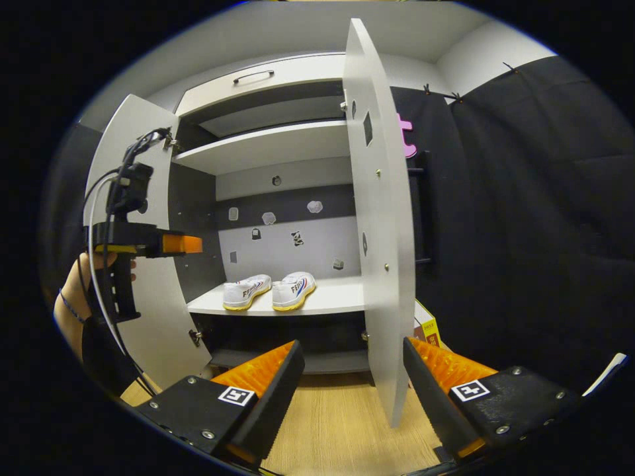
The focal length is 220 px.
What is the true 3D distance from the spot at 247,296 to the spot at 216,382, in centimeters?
39.8 cm

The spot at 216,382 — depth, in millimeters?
80 mm

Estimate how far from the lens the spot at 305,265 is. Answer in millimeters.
712 mm

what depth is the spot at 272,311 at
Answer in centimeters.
44.1 cm

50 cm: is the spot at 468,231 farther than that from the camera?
yes

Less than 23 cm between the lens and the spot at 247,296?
no

